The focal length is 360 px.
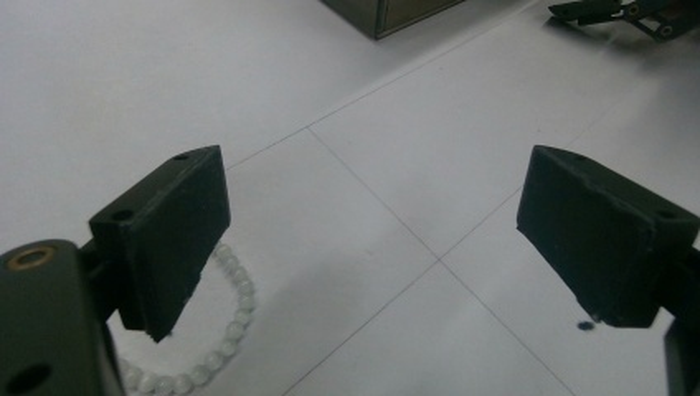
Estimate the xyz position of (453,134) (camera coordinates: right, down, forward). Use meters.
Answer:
(0.055, -0.033, 0.187)

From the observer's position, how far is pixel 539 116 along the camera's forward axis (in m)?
0.198

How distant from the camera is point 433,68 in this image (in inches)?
8.48

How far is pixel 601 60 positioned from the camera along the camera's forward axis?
0.756 ft

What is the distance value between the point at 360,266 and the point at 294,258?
0.088 feet

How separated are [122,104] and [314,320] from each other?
14.9 cm

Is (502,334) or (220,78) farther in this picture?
(220,78)

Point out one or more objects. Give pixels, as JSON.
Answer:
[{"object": "white bead bracelet", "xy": [218, 339]}]

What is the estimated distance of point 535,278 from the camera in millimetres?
146

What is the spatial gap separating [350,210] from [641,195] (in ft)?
0.346

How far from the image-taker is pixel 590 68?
22.5 cm

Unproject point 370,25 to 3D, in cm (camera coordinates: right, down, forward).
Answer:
(1.4, -10.6, 22.0)

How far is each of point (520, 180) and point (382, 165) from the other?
68mm

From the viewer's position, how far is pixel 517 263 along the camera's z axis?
149 mm

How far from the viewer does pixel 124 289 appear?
0.210 feet

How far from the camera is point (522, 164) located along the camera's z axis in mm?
179

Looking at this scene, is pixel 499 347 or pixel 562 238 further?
pixel 499 347

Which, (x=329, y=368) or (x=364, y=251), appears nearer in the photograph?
(x=329, y=368)
